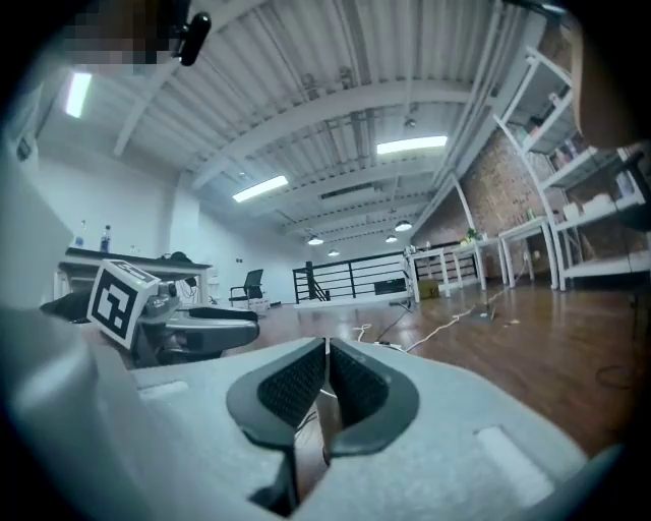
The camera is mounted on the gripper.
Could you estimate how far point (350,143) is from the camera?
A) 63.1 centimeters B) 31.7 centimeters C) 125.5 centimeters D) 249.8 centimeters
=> D) 249.8 centimeters
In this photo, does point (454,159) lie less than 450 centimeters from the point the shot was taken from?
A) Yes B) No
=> A) Yes
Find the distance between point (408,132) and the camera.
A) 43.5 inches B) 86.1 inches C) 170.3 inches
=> B) 86.1 inches
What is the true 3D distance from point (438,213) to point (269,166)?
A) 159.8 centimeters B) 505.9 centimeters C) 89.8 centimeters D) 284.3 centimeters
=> B) 505.9 centimeters
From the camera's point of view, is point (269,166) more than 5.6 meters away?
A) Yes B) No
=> B) No
